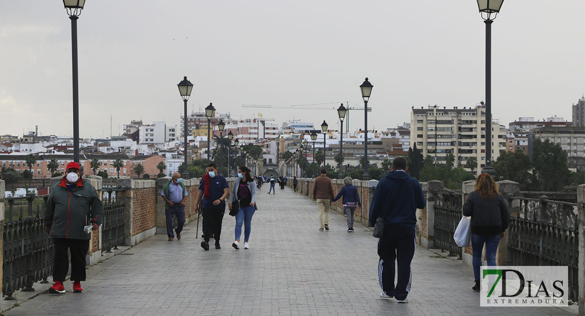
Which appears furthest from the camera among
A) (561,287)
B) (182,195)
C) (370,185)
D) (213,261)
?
(370,185)

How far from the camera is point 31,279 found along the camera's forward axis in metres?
9.25

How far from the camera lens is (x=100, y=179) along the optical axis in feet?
38.4

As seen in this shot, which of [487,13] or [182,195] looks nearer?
[487,13]

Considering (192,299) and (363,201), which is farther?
(363,201)

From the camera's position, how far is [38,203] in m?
9.67

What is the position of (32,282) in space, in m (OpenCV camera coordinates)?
(-3.39, 1.62, 9.28)

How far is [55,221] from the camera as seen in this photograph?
29.9ft

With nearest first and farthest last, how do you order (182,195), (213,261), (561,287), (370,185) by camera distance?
(561,287) → (213,261) → (182,195) → (370,185)

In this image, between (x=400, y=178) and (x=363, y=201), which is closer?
(x=400, y=178)

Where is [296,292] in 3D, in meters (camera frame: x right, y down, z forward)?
(0.05, 1.77, 9.34)

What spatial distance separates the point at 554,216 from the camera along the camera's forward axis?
29.7 feet

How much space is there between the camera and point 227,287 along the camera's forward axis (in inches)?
384

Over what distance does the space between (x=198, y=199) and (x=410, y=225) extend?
26.1 ft

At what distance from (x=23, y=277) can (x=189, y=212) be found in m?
15.1

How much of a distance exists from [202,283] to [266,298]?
1.66 m

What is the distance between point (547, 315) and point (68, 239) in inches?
235

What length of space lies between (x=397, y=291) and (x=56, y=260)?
4.40 metres

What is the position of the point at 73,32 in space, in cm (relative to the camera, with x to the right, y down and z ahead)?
(-391, -225, 1269)

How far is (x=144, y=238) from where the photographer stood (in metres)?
17.4

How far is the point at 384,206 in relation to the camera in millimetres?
8719

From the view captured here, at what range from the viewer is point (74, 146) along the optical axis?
12203mm

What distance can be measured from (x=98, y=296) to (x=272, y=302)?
2.30m
